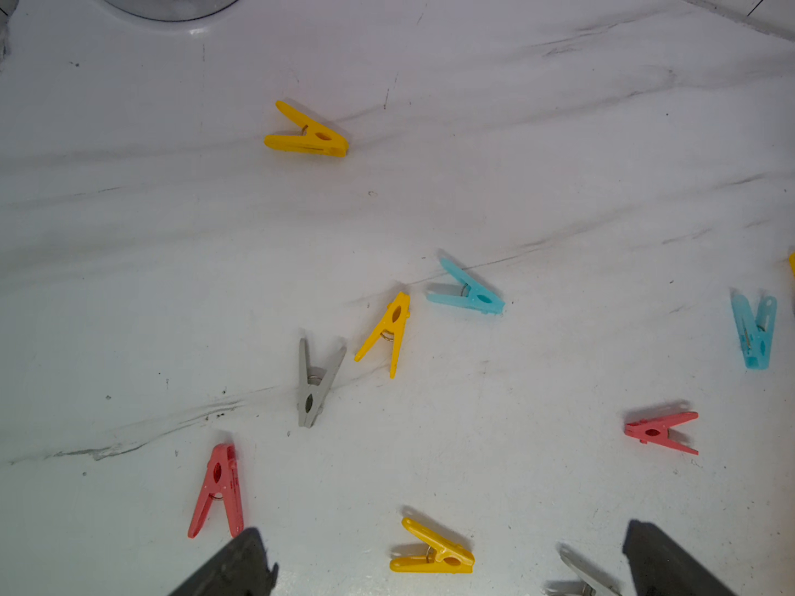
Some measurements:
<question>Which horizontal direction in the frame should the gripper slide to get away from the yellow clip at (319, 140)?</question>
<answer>right</answer>
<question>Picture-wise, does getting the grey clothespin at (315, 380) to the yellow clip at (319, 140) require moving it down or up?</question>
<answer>up</answer>
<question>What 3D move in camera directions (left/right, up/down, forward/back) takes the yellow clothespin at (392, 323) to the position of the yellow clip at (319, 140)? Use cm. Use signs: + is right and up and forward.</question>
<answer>-5.3, 12.2, 0.4</answer>
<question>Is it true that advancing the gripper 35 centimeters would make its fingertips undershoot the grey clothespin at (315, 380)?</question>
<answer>no</answer>
